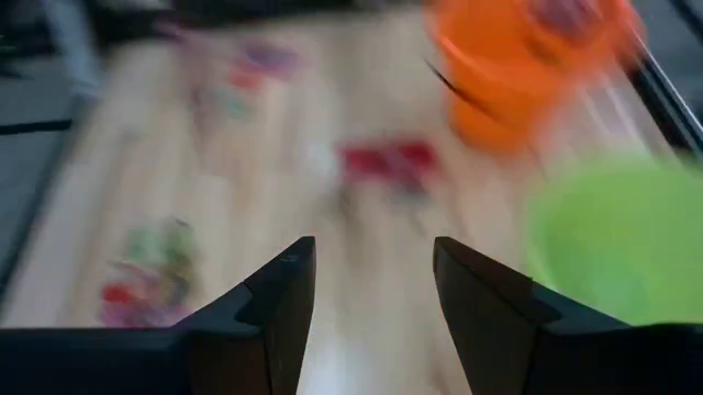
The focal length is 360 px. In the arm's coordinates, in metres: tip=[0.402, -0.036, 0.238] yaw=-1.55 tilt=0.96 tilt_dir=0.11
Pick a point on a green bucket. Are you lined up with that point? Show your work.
Green bucket: pixel (613, 237)
Going straight down, the gripper lands at: (397, 373)
Error right in the image: about 0.196 m
Error up in the image: about 0.100 m
Image right, in the arm's axes = (cos(yaw), sin(yaw)) = (cos(-1.55), sin(-1.55)) = (0.021, -1.000)
Image up, in the arm's axes = (-sin(yaw), cos(yaw)) = (1.000, 0.021)
Move = error right * image right + error up * image up = 0.196 * (0.021, -1.000) + 0.100 * (1.000, 0.021) = (0.104, -0.194) m
New position = tip + move = (0.402, -0.036) + (0.104, -0.194) = (0.506, -0.230) m
Distance to move = sqrt(0.104^2 + (-0.194)^2) = 0.220 m
Lined up (within 0.02 m)? 0.220 >= 0.02, so no
